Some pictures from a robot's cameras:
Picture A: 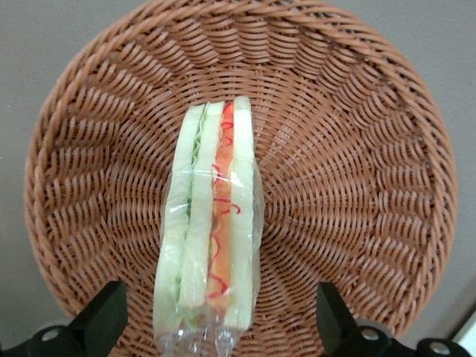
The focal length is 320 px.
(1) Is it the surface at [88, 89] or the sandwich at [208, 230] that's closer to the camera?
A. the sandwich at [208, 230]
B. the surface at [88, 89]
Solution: A.
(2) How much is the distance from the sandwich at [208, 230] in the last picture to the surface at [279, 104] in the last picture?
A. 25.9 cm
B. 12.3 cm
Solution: B.
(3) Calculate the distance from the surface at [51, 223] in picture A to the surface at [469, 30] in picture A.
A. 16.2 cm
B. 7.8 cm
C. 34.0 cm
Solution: C.
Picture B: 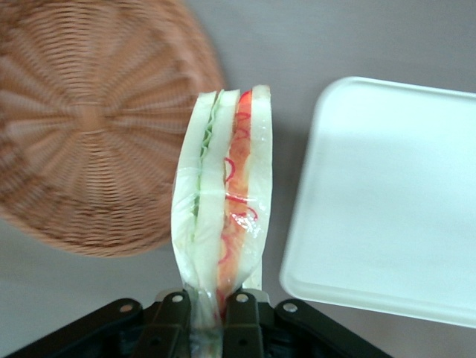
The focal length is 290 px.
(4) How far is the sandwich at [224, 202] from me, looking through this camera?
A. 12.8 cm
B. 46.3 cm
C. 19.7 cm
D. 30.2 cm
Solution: A.
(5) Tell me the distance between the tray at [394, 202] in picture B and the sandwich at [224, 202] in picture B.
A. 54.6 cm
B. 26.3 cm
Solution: B.
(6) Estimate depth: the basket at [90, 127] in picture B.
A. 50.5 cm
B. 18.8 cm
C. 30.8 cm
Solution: C.
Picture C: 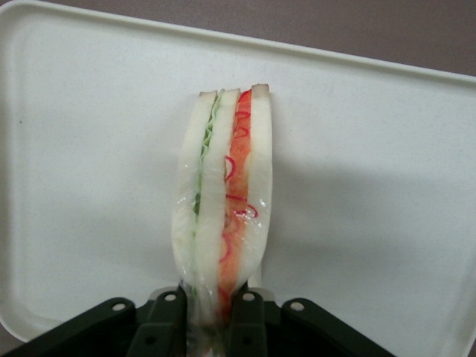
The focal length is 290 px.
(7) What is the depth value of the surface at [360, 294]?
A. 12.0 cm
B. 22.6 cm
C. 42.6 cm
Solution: B.
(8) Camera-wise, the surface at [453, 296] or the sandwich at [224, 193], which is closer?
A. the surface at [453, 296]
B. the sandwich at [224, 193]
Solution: B.
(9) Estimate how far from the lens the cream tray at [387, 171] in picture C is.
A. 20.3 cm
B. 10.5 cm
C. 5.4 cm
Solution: A.
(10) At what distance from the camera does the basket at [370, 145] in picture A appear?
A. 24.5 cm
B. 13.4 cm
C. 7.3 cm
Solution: A.
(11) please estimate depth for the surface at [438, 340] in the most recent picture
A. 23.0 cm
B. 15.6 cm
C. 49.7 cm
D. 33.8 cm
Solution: A.
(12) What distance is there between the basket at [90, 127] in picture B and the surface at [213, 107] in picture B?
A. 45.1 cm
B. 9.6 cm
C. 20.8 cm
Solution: C.
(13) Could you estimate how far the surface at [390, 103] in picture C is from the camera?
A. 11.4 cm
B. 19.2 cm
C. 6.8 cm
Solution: B.
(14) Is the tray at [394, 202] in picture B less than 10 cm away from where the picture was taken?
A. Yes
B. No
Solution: B.
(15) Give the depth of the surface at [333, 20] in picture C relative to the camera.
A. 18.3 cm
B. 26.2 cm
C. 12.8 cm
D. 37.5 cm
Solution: A.
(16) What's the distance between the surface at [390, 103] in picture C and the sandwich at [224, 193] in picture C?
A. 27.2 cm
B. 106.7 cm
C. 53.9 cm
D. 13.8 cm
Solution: D.
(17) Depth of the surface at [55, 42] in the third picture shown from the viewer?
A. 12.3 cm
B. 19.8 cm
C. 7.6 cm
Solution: B.
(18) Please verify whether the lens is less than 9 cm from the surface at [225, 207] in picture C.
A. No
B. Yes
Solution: A.
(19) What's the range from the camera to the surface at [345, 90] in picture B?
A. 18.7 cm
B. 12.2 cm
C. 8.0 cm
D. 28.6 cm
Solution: D.
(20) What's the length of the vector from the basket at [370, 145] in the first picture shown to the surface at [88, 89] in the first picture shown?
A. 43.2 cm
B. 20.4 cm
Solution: B.
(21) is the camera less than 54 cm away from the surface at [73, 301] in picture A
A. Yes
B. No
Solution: A.
